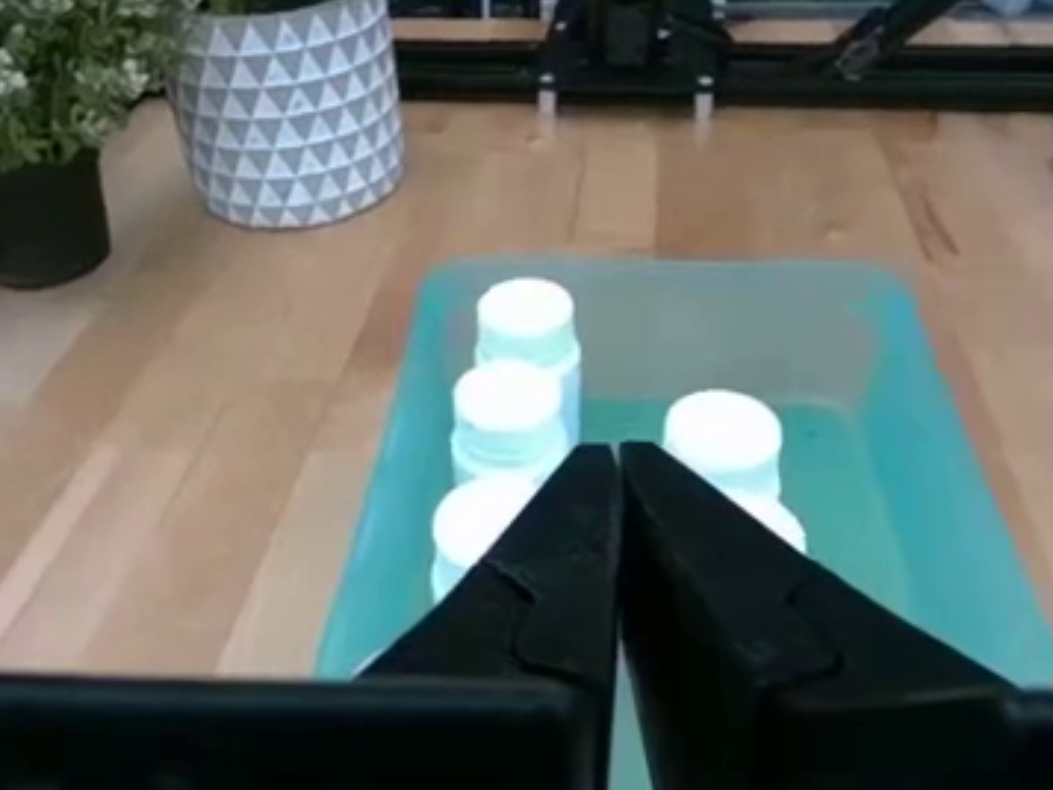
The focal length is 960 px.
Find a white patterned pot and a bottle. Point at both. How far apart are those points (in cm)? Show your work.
White patterned pot: pixel (284, 89), depth ~ 50.8 cm
Bottle: pixel (505, 399), depth ~ 32.0 cm
Gap in the image plane ~ 18.9 cm
Depth gap = 50.8 - 32.0 = 18.8 cm
Total distance = sqrt(gap in the image plane**2 + depth gap**2) = sqrt(18.9**2 + 18.8**2) = 26.7 cm
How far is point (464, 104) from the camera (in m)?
0.700
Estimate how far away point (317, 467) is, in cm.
39.8
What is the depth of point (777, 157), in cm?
61.3
